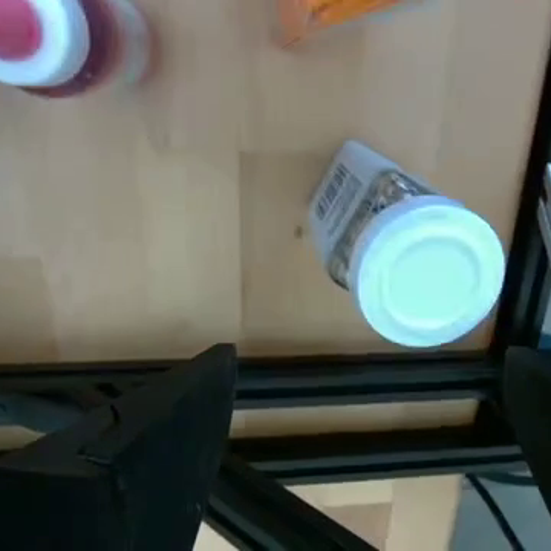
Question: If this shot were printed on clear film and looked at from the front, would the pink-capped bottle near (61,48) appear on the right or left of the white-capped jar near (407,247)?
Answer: left

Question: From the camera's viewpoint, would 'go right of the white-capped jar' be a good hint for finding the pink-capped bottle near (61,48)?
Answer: no

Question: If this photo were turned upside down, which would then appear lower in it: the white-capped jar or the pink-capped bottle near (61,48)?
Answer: the pink-capped bottle

